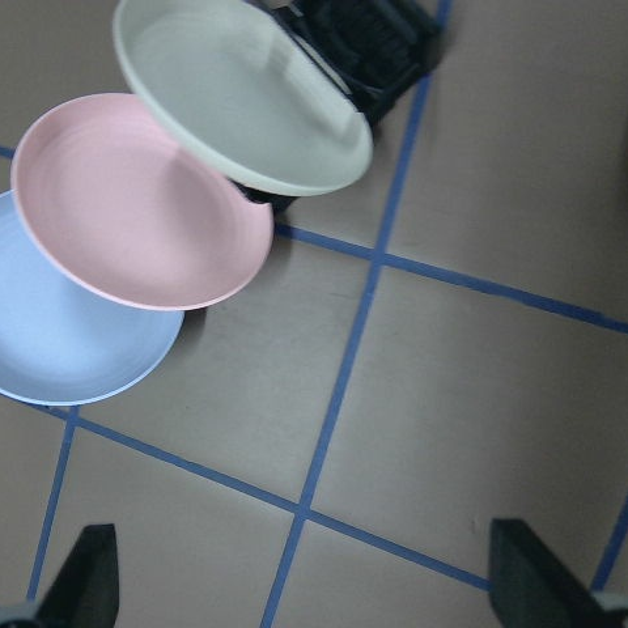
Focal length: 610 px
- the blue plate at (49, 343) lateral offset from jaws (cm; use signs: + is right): -19.5
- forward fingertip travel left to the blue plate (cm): 37.7
